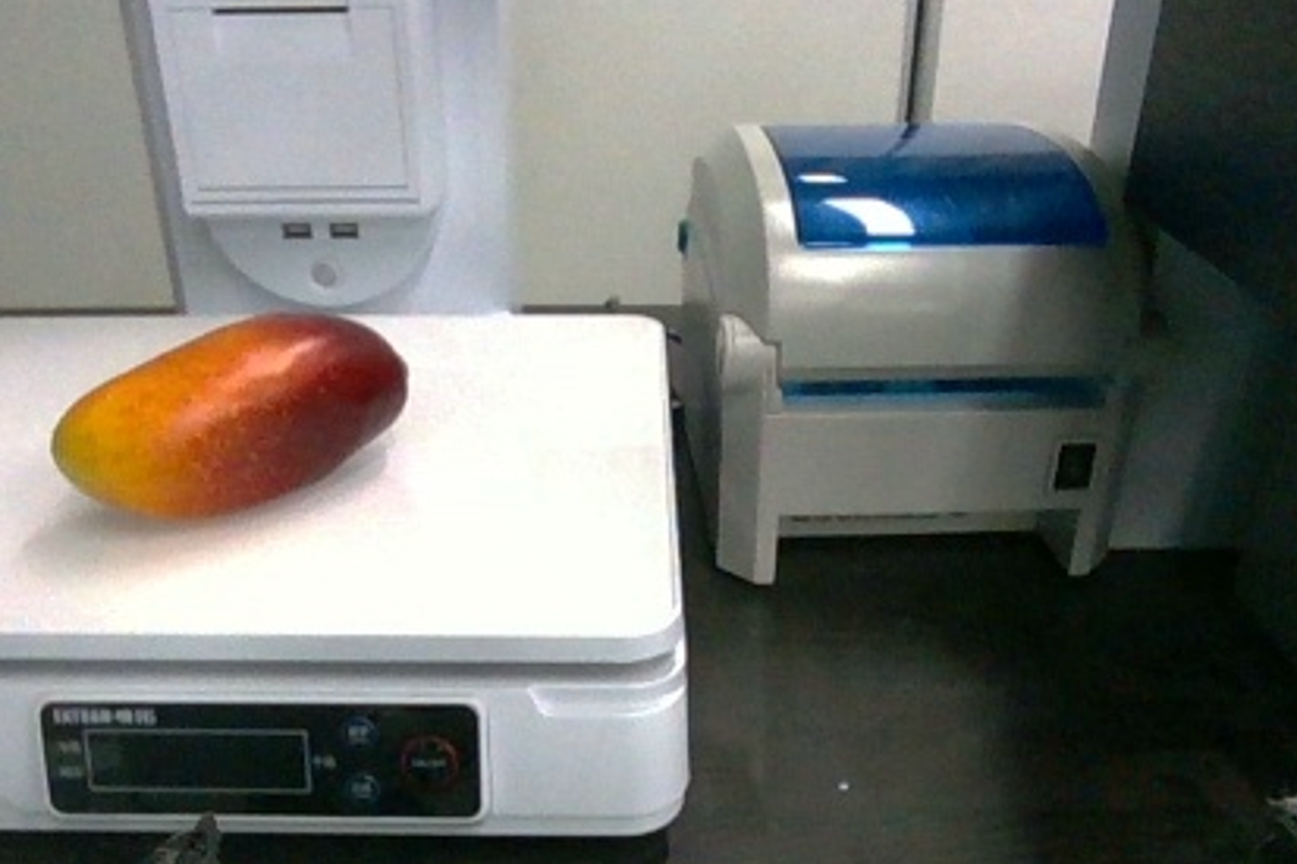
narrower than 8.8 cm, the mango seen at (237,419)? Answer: yes
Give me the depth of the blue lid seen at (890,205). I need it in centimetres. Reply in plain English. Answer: The blue lid seen at (890,205) is at a depth of 50.2 cm.
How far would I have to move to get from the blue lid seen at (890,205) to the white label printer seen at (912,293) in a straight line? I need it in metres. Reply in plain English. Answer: The 3D distance between the blue lid seen at (890,205) and the white label printer seen at (912,293) comes to 0.037 m.
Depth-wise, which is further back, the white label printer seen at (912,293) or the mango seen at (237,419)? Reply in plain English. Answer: When the white label printer seen at (912,293) and the mango seen at (237,419) are compared by camera distance, the farther is the white label printer.
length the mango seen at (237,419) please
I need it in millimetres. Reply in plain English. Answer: At full length, the mango seen at (237,419) measures close to 112 mm.
